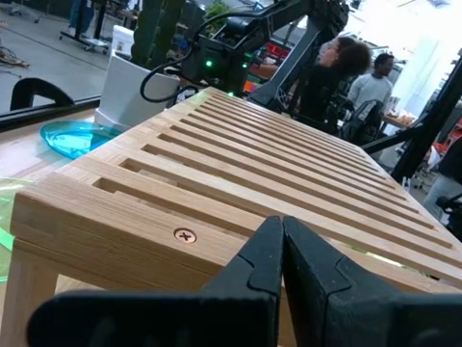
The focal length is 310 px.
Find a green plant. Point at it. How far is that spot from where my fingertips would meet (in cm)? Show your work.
Where the fingertips would meet: at (284, 230), depth: about 11.0 cm
Green plant: at (150, 39), depth: about 58.5 cm
Forward = object depth - fingertip depth = 58.5 - 11.0 = 47.5 cm
Right of the fingertips: about -20.9 cm
Down from the fingertips: about -27.7 cm
Distance = sqrt(forward^2 + right^2 + down^2) = sqrt(47.5^2 + (-20.9)^2 + (-27.7)^2) = 58.8 cm
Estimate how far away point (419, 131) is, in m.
0.747
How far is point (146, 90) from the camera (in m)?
0.583
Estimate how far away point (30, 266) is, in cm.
11.1
